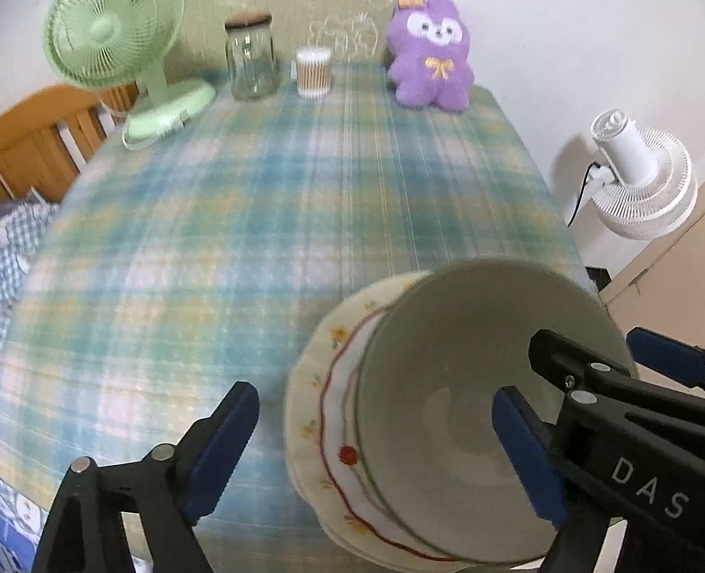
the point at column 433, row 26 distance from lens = 36.9 cm
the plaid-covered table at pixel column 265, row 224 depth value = 30.9 cm
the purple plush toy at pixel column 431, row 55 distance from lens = 38.4 cm
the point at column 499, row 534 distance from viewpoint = 8.6 cm
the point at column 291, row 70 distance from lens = 50.6 cm
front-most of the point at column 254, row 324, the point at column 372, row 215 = the point at column 254, row 324
